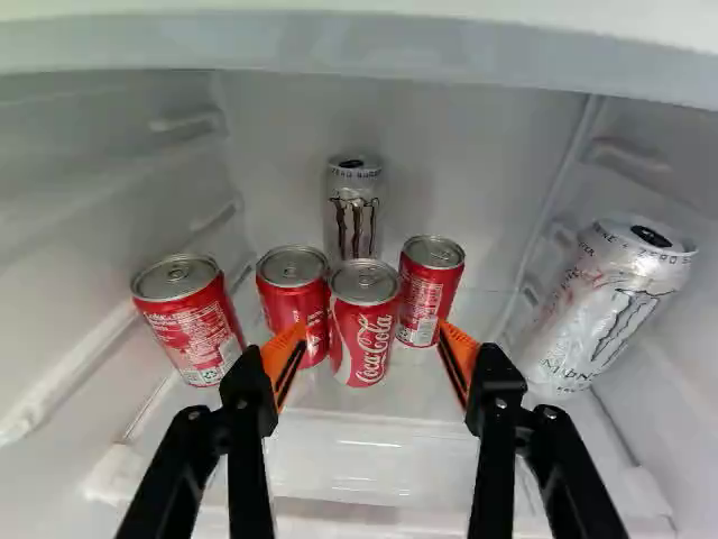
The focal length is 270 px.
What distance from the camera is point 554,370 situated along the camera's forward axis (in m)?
0.214

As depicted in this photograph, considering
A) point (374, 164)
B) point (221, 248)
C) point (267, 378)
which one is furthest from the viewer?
point (221, 248)

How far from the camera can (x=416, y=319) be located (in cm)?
25.5

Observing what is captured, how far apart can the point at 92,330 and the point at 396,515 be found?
8.93 inches

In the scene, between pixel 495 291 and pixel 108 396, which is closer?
pixel 108 396

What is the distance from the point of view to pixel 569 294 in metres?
0.191

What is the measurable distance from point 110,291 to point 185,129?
151 mm

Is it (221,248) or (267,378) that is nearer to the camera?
(267,378)

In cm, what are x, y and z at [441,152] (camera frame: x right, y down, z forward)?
(7.7, -13.9, 29.0)

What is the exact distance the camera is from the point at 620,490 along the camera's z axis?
19.2cm

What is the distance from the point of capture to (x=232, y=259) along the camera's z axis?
1.065 feet

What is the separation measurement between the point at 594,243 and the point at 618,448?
172 millimetres

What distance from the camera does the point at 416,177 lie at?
0.307 m

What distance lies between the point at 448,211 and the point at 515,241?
0.324 ft

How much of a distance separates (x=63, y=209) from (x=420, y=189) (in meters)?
0.294

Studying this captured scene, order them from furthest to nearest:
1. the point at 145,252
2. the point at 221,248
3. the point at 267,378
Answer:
the point at 221,248 → the point at 145,252 → the point at 267,378

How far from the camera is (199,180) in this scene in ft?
0.840

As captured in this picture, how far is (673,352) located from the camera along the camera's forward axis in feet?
0.589

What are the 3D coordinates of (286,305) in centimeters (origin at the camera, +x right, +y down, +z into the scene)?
(-6.2, 1.9, 19.8)

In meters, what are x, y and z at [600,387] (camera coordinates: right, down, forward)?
(0.207, 0.097, 0.237)

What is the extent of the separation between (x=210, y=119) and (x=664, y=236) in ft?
1.252

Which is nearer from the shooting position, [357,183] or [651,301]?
[651,301]

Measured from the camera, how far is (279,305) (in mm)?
199
